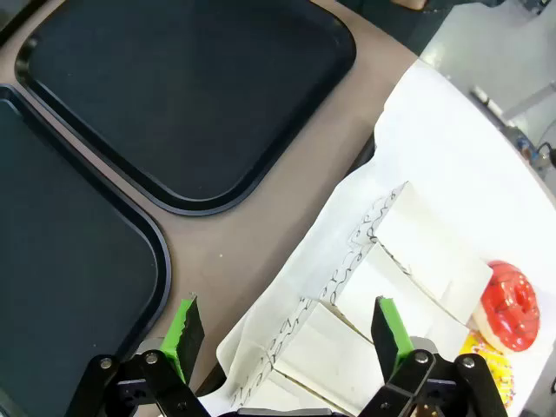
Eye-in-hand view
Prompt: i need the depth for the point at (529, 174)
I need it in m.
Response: I'd estimate 0.177 m.

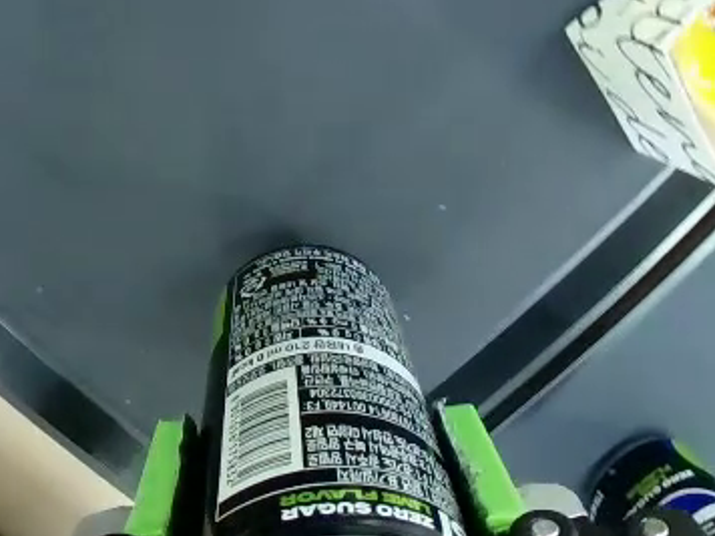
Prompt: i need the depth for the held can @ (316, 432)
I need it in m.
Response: I'd estimate 0.117 m.

